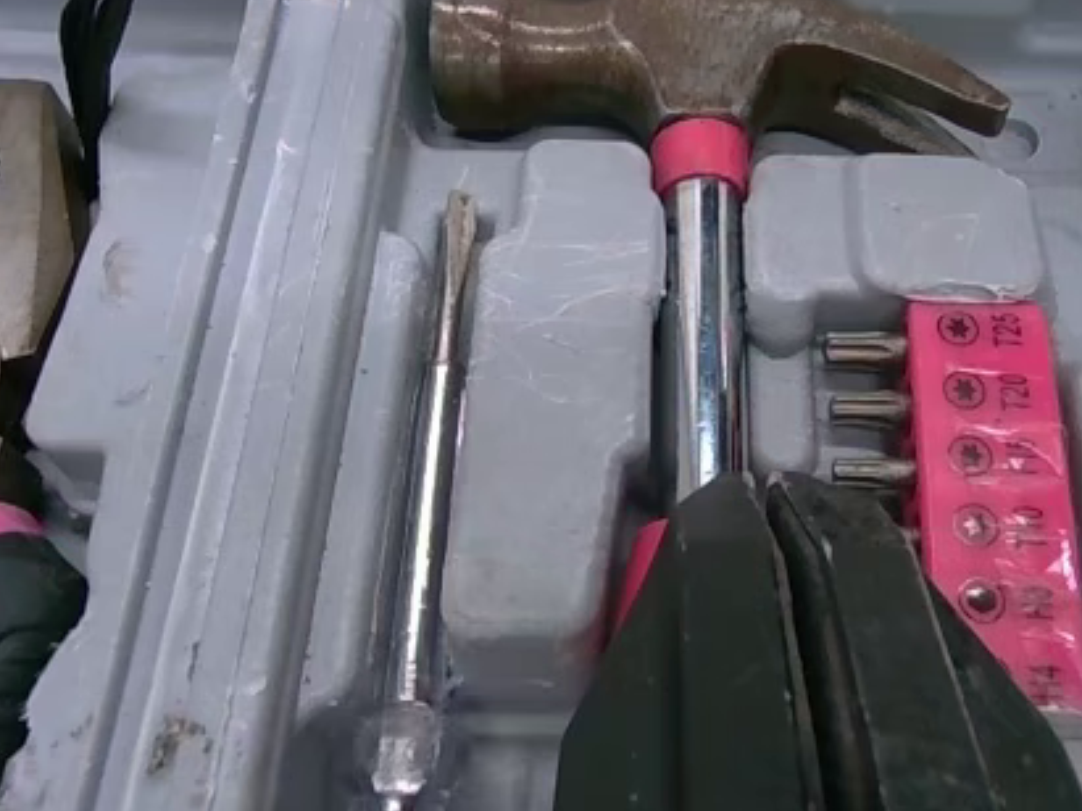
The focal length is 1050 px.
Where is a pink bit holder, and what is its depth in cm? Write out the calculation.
Position in the image: (985, 506)
Opposite edges: (916, 518), (1072, 497)
Size in the image = √((1072 − 916)² + (518 − 497)²) = 157 px
Real size ≈ 1.7 cm
Distance = focal length × real size ÷ size in the image = 1050 × 1.7 ÷ 157 = 11.4 cm
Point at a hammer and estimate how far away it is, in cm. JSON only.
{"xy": [696, 72], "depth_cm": 13.0}
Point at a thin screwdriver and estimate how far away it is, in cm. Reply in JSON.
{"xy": [433, 454], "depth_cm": 11.0}
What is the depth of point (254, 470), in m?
0.10
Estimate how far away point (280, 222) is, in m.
0.12
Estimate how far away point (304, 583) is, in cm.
10.0
